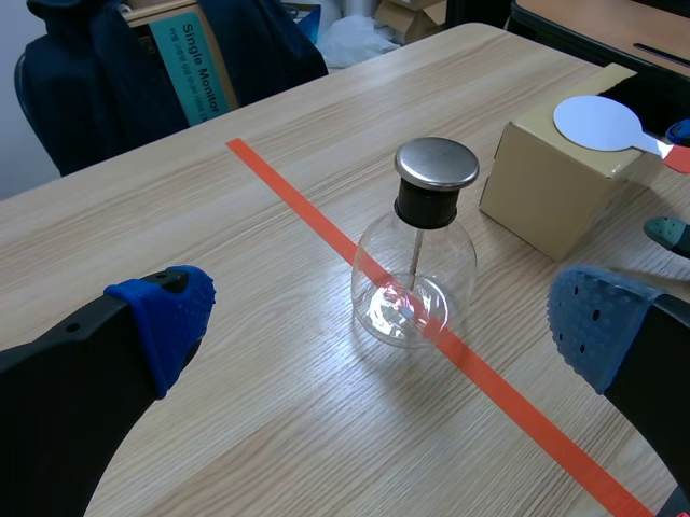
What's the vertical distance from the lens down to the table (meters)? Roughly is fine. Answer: The camera is at 0.31 m.
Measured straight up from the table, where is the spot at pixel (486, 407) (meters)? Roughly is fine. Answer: It's 0.00 m up.
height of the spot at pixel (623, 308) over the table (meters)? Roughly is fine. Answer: Its height is 0.24 m.
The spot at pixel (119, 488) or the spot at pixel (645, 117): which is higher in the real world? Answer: It's the spot at pixel (645, 117).
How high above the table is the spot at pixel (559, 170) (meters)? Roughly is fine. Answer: Its height is 0.08 m.
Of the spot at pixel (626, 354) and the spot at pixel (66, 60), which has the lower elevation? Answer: The spot at pixel (66, 60) is lower.
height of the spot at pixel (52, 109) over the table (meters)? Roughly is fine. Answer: It's 0.03 m up.
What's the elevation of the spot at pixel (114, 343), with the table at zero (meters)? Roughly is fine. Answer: It's 0.23 m up.
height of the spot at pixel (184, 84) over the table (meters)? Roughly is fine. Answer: Its height is 0.02 m.
